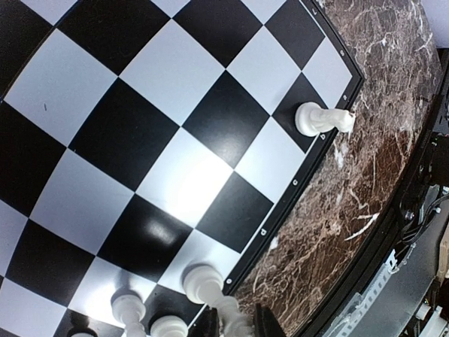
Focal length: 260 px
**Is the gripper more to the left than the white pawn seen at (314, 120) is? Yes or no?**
Yes.

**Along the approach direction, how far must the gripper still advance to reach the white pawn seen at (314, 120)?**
Approximately 0.057 m.

